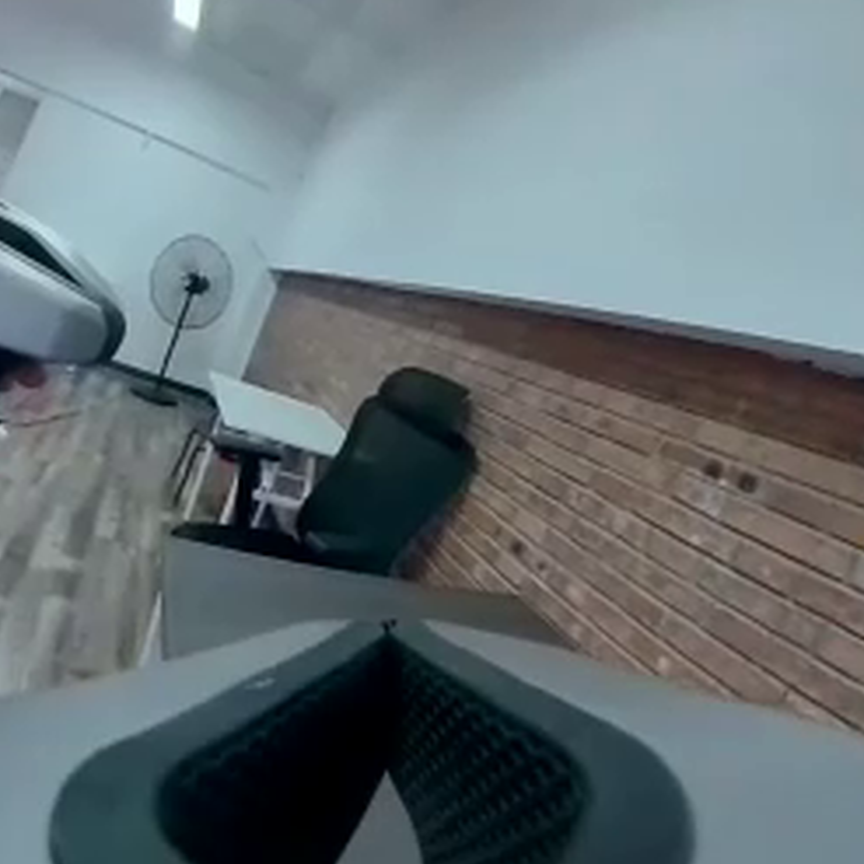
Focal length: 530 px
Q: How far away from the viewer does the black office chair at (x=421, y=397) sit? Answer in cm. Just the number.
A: 161.5
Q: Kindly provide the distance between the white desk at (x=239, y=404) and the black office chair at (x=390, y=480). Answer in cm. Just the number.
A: 74.2
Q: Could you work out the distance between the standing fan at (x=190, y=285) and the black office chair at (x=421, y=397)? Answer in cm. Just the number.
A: 300.9
